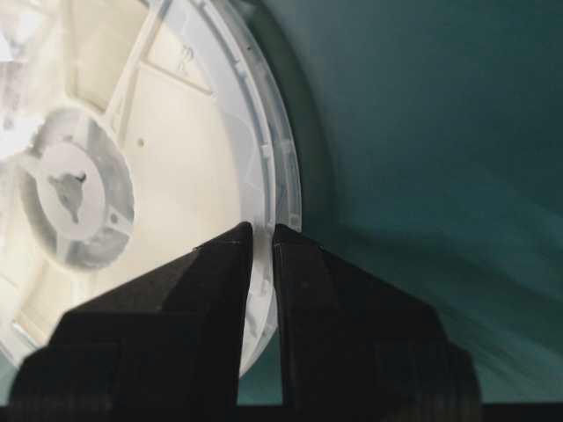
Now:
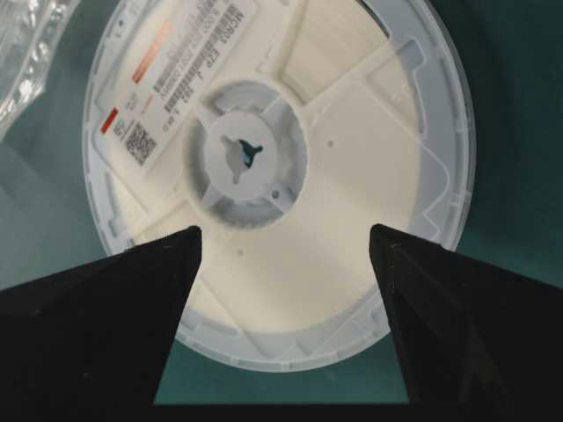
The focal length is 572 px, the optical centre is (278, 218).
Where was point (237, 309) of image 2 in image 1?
out of view
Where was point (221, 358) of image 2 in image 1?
out of view
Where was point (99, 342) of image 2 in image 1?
on the gripper
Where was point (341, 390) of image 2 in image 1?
out of view
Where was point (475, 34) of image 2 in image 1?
out of view
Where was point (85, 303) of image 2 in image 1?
on the gripper
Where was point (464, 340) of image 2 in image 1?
on the gripper
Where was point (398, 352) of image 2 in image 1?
on the gripper
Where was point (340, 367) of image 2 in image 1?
out of view
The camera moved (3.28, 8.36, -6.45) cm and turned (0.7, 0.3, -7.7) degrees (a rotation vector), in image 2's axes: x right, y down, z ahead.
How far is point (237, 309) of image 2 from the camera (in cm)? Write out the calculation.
In image 1: out of view, so can't triangulate
Depth: about 23.9 cm
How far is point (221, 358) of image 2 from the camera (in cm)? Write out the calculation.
In image 1: out of view, so can't triangulate
Depth: about 24.8 cm
